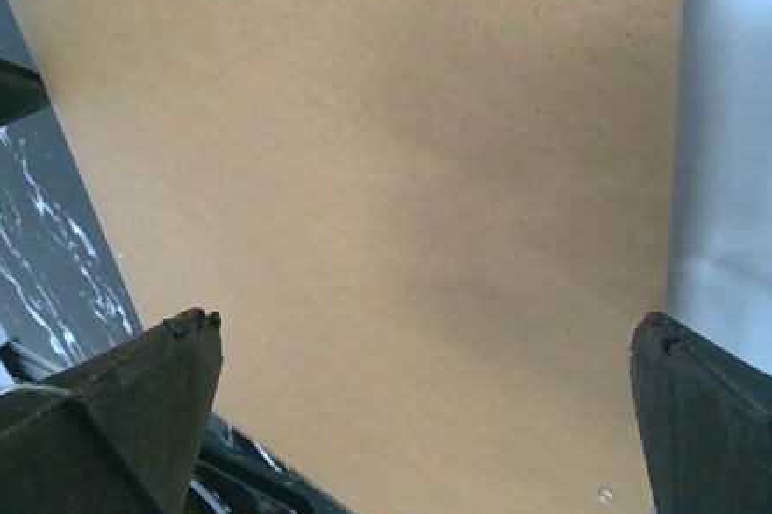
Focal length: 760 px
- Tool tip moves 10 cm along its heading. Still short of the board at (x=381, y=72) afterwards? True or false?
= False.
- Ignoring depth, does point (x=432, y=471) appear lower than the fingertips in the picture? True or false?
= True.
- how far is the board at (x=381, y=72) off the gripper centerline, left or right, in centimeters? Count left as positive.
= +1.1
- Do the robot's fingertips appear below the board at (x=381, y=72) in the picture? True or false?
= True.
